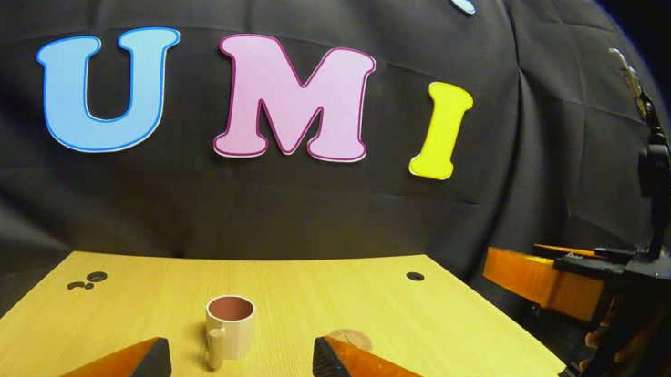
How far is the point at (x=237, y=187) from where the picture was taken in cm?
63.2 centimetres.
How far is the point at (x=163, y=30) from the point at (x=57, y=47) in cm?
25.7 centimetres.
depth of the point at (x=163, y=30)
Answer in cm.
45.2 centimetres.
distance the point at (x=83, y=290) and the point at (x=338, y=244)
Answer in cm.
65.2 centimetres.
Estimate the camera's range to the point at (x=338, y=244). Answer in cm.
79.1 centimetres.
What is the distance between the point at (x=438, y=261) and the point at (x=226, y=317), measured point to point in cm?
77.8 centimetres.
